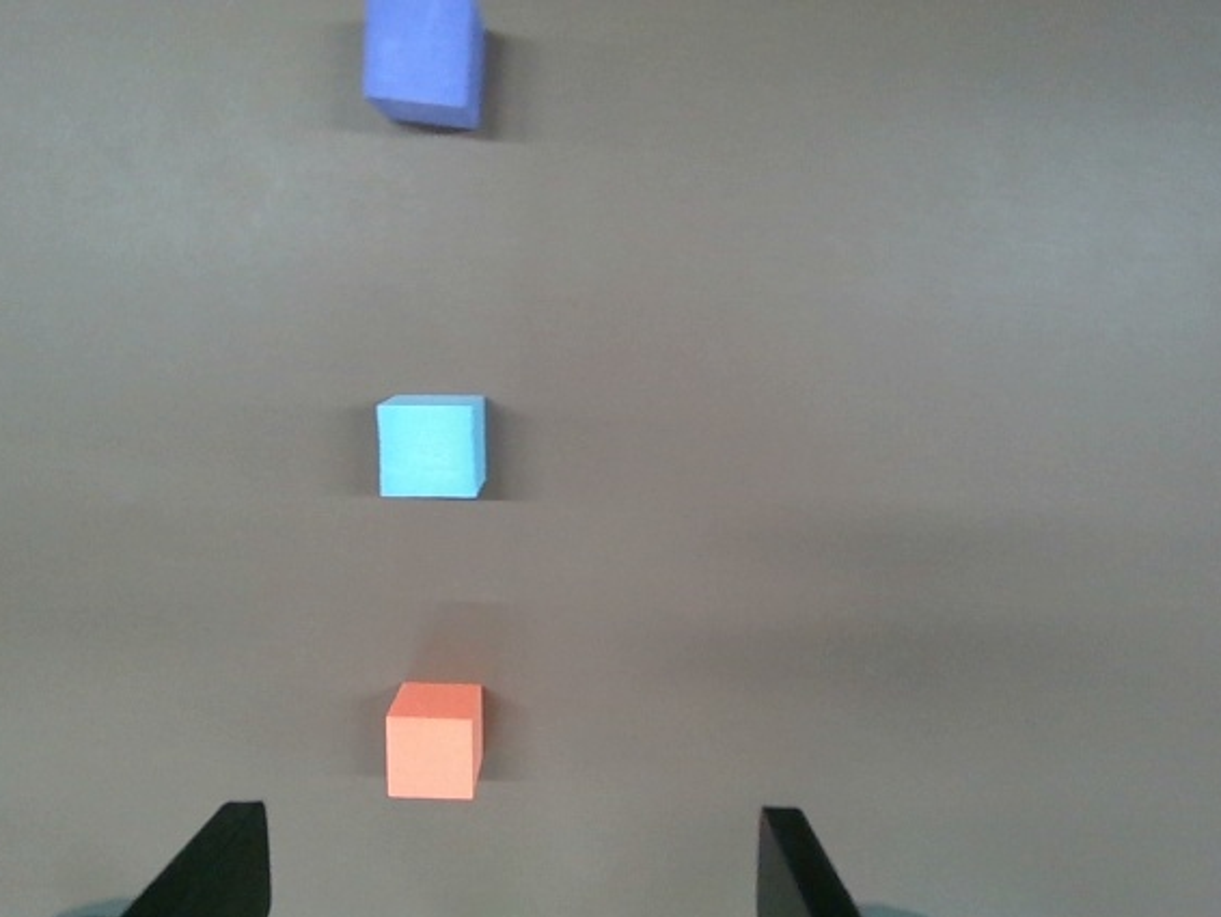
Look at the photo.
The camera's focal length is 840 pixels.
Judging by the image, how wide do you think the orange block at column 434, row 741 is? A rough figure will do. approx. 7cm
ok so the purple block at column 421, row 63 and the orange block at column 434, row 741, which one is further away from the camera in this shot the orange block
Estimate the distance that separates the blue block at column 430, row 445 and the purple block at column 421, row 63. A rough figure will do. approx. 22cm
